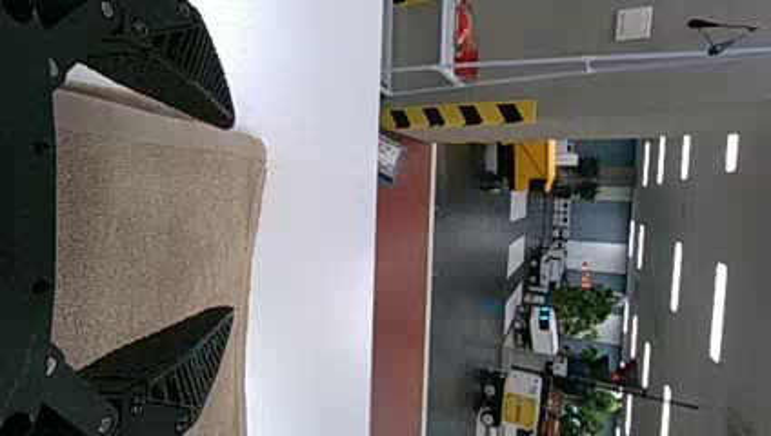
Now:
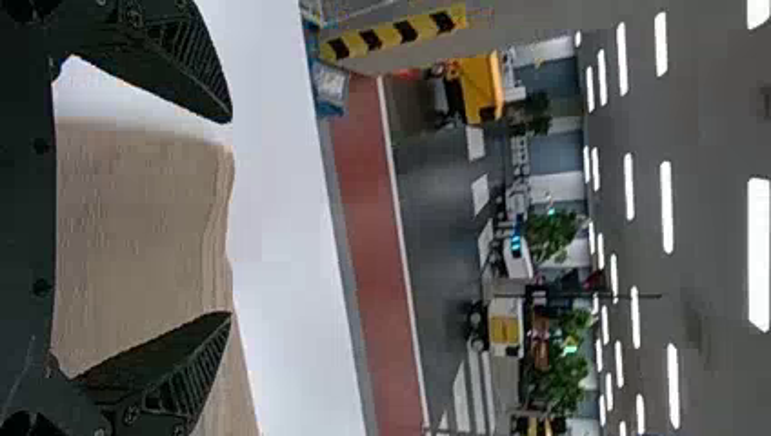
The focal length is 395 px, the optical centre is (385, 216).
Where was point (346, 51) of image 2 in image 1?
[407, 123]
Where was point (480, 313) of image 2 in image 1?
[496, 386]
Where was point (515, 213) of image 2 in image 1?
[548, 280]
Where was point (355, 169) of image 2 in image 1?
[394, 233]
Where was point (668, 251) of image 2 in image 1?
[714, 358]
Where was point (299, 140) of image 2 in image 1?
[349, 385]
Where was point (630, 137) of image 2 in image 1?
[685, 226]
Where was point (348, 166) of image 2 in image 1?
[388, 229]
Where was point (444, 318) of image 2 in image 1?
[457, 382]
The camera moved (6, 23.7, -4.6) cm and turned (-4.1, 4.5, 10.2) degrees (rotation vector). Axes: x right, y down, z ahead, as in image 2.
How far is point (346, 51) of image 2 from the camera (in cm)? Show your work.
Match in image 1: (407, 123)
Lens distortion: small
Without the rotation = (407, 123) rotated by (4.1, -4.5, -10.2) degrees = (357, 93)
Parallax in y = 93 - 51 = 42 px
Pixels from centre = 93 - 216 = -123 px
Depth = (focal length × move down - pixels from centre × move ahead) / parallax = (395 × 23.7 - (-123) × (-4.6)) / 42 = (9361.5 - 565.8) / 42 = 8795.7 / 42 = 209.4 cm
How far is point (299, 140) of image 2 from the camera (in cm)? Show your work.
Match in image 1: (349, 385)
Lens distortion: small
Without the rotation = (349, 385) rotated by (4.1, -4.5, -10.2) degrees = (347, 360)
Parallax in y = 360 - 140 = 220 px
Pixels from centre = 360 - 216 = 144 px
Depth = (focal length × move down - pixels from centre × move ahead) / parallax = (395 × 23.7 - 144 × (-4.6)) / 220 = (9361.5 - (-662.4)) / 220 = 10023.9 / 220 = 45.6 cm
